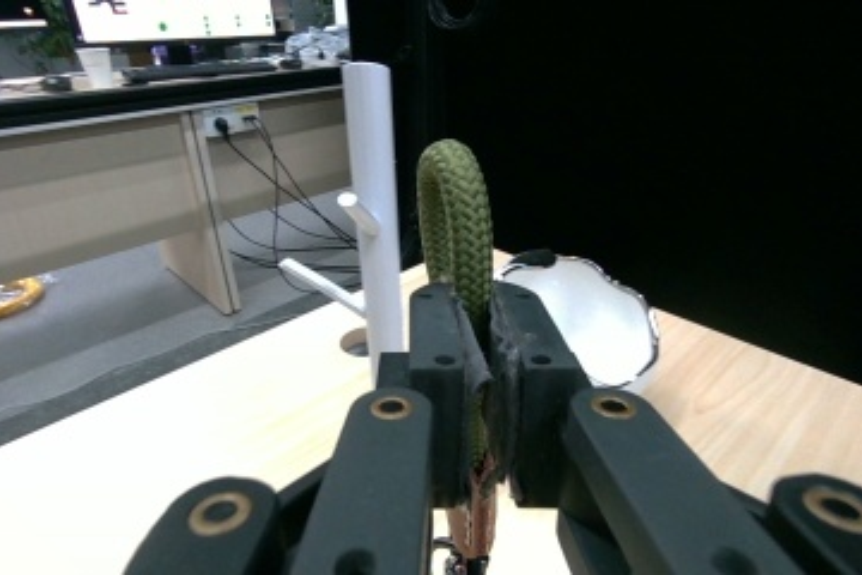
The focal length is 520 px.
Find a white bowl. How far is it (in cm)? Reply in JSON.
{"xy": [590, 317], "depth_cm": 40.4}
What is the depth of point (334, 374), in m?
0.45
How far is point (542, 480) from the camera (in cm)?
8.3
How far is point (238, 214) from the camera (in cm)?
162.1
